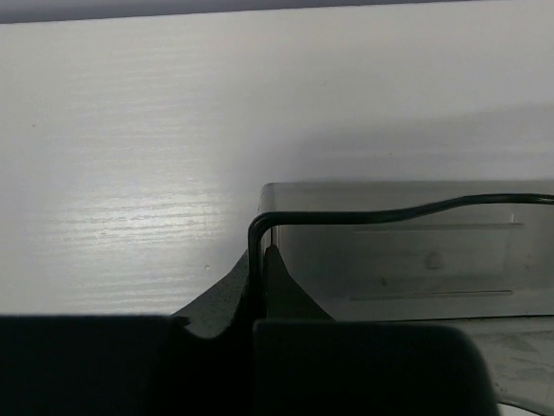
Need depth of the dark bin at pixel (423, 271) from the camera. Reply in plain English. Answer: The dark bin at pixel (423, 271) lies at roughly 20.0 cm from the camera.
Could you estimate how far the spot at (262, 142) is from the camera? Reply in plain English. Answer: In this image, the depth of the spot at (262, 142) is roughly 19.3 cm.
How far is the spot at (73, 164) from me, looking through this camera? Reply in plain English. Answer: Along the camera's viewing axis, the spot at (73, 164) is 18.7 cm out.
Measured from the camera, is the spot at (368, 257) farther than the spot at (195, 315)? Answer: yes
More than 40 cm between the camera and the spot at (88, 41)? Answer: no
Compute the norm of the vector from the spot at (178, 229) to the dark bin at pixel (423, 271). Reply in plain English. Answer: The distance of the spot at (178, 229) from the dark bin at pixel (423, 271) is about 13.1 cm.
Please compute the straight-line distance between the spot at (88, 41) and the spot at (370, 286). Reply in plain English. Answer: Taking depth into account, the spot at (88, 41) and the spot at (370, 286) are 19.1 cm apart.
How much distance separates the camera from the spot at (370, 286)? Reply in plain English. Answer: Seen from the camera, the spot at (370, 286) lies at a depth of 19.7 cm.
